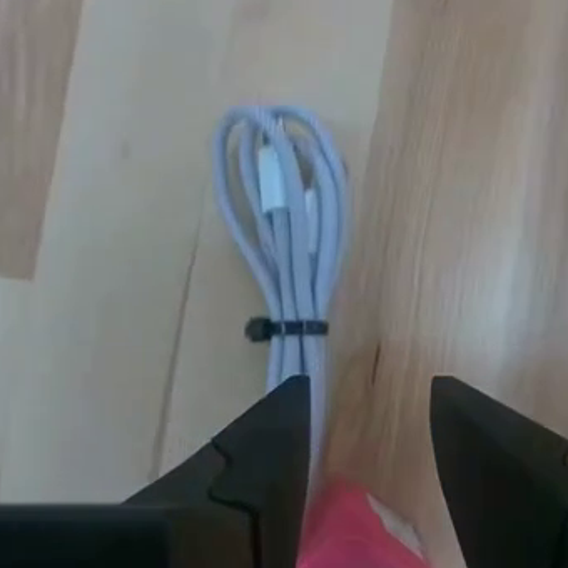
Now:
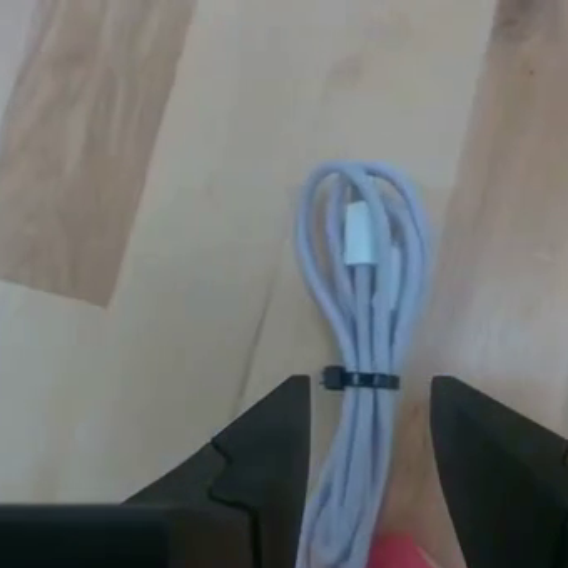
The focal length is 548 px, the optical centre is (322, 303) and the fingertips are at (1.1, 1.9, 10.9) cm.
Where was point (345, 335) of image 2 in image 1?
[268, 282]
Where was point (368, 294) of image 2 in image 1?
[286, 239]
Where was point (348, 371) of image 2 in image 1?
[273, 321]
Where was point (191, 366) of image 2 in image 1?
[122, 332]
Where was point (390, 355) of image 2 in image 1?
[313, 299]
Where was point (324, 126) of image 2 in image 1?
[235, 69]
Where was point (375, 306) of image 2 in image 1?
[293, 251]
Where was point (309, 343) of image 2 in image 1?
[237, 296]
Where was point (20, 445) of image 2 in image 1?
out of view
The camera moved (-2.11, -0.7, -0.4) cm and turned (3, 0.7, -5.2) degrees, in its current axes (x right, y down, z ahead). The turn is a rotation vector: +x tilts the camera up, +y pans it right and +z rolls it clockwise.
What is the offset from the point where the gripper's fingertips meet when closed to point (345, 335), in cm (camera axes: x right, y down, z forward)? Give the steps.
In image 1: (268, 282)
Lens distortion: small
With the camera's turn undone = (268, 282) rotated by (-3, -0.7, 5.2) degrees = (262, 306)
Disparity in x = 262 - 345 = -83 px
Pixels from centre = 262 - 322 = -60 px
Depth = (focal length × move right - pixels from centre × move ahead) / disparity = (548 × (-2.11) - (-60) × (-0.4)) / (-83) = (-1156.28 - 24) / (-83) = -1180.28 / (-83) = 14.2 cm
Right of the camera = (x - centre x) × depth / focal length = (345 - 322) × 14.2 / 548 = 0.6 cm
Down from the camera = (y - centre y) × depth / focal length = (335 - 303) × 14.2 / 548 = 0.8 cm
From the fingertips = (right, down, depth) - fingertips = (0.6, 0.8, 14.2) - (1.1, 1.9, 10.9) = (-0.5, -1.1, 3.3) cm
Would closing now pinch that exact spot? no
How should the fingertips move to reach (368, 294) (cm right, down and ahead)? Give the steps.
In image 1: (286, 239)
Lens distortion: small
With the camera's turn undone = (286, 239) rotated by (-3, -0.7, 5.2) degrees = (284, 265)
Disparity in x = 284 - 368 = -84 px
Pixels from centre = 284 - 322 = -38 px
Depth = (focal length × move right - pixels from centre × move ahead) / disparity = (548 × (-2.11) - (-38) × (-0.4)) / (-84) = (-1156.28 - 15.2) / (-84) = -1171.48 / (-84) = 13.9 cm
Right of the camera = (x - centre x) × depth / focal length = (368 - 322) × 13.9 / 548 = 1.2 cm
Down from the camera = (y - centre y) × depth / focal length = (294 - 303) × 13.9 / 548 = -0.2 cm
From the fingertips = (right, down, depth) - fingertips = (1.2, -0.2, 13.9) - (1.1, 1.9, 10.9) = (0.1, -2.1, 3.0) cm
Would closing now pinch that exact spot? no
